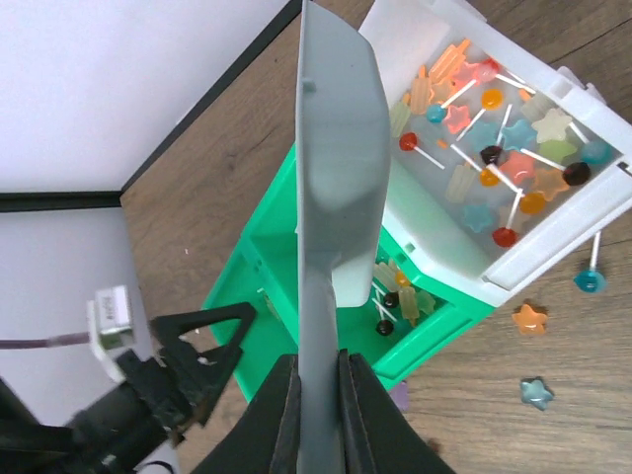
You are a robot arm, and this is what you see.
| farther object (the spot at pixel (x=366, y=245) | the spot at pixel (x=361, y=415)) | spot at pixel (x=366, y=245) |
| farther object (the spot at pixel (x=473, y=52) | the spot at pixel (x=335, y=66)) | spot at pixel (x=473, y=52) |
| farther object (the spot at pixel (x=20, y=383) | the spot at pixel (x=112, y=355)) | spot at pixel (x=20, y=383) |
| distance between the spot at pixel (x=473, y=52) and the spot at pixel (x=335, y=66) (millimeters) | 211 |
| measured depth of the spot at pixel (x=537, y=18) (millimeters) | 245 |
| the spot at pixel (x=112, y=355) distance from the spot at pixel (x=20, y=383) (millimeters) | 487 |
